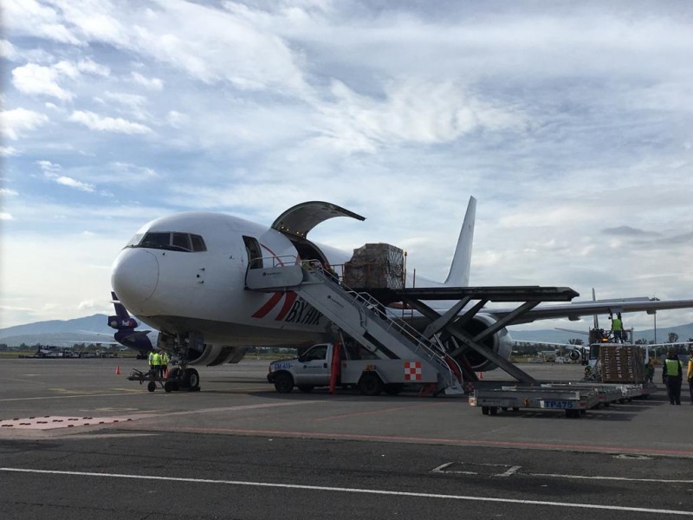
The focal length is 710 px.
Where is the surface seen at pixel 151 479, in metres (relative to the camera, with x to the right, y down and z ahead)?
(-1.94, 2.19, 7.09)

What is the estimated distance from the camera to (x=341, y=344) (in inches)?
834

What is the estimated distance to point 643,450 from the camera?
930 cm

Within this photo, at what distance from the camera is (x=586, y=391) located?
49.6ft

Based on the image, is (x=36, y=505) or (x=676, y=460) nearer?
(x=36, y=505)

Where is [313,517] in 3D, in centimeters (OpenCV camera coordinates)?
(-26, 203, 561)

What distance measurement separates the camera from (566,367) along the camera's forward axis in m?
63.7

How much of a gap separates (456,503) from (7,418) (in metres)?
10.2

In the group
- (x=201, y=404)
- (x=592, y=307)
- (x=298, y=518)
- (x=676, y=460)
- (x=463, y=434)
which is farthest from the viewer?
(x=592, y=307)

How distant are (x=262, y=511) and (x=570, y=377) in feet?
112

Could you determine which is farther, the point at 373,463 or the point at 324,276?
the point at 324,276

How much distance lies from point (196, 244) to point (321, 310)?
13.4 feet

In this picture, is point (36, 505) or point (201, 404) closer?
point (36, 505)

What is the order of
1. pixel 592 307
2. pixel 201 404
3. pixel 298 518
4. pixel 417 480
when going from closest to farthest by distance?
pixel 298 518
pixel 417 480
pixel 201 404
pixel 592 307

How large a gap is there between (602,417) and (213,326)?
10663 millimetres

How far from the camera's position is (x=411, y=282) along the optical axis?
32594 millimetres

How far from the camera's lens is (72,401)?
17062 millimetres

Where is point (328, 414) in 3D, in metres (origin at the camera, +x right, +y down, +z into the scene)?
(-0.35, 3.06, 14.12)

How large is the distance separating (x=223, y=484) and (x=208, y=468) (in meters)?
0.91

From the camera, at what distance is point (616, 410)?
15867 mm

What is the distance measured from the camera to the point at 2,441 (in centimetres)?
994

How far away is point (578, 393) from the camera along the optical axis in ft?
44.8

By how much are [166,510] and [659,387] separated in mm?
26070
